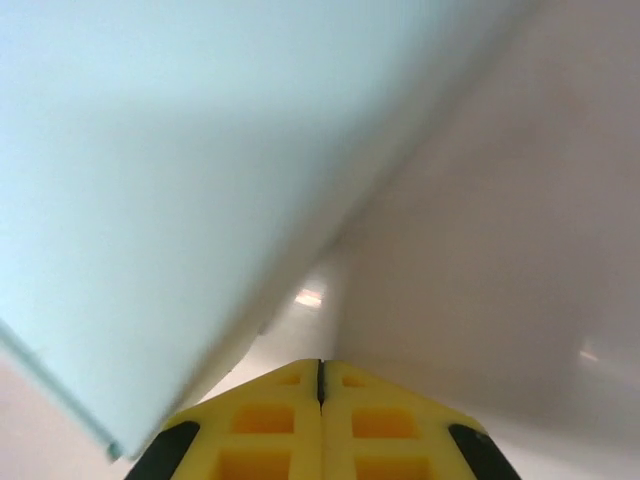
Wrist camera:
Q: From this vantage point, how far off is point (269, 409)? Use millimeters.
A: 70 mm
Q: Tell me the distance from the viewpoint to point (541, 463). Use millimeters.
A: 87 mm
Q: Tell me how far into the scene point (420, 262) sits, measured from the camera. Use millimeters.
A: 83 mm
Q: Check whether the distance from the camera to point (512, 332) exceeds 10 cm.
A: No
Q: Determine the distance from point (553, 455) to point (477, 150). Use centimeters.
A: 6.9 cm
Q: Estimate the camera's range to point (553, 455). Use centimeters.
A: 8.5 cm
